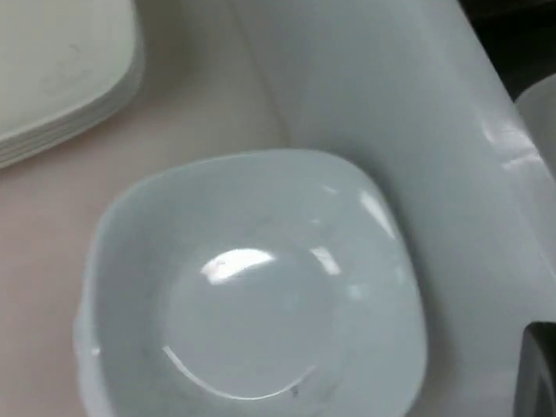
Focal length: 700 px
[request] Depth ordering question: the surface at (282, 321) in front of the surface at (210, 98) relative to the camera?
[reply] Yep.
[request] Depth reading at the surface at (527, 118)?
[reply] 41.1 centimeters.
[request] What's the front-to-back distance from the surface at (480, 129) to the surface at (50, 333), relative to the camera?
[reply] 8.4 centimeters.
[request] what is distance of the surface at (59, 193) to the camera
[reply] 35.8 centimeters.
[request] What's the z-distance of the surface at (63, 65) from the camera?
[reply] 33.5 centimeters.
